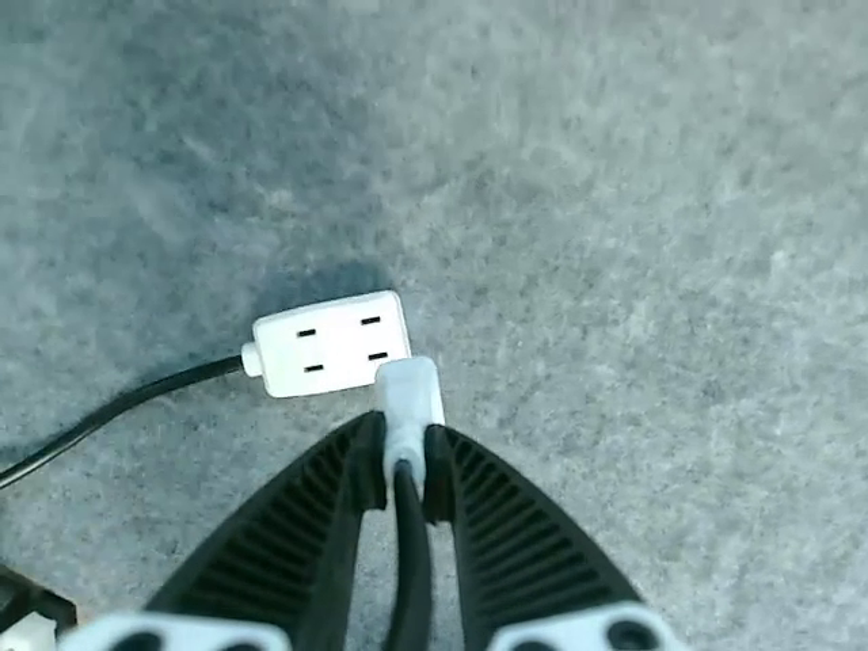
The plug at pixel (327,346) — depth in cm? Tell me briefly.
Answer: The camera sees the plug at pixel (327,346) at a depth of 20.3 cm.
How long is the plug at pixel (327,346) at its longest point in cm? Tell me briefly.
Answer: At its longest, the plug at pixel (327,346) measures roughly 5.8 cm.
Would the plug at pixel (327,346) make it through a 4 cm-wide passage?
Answer: yep
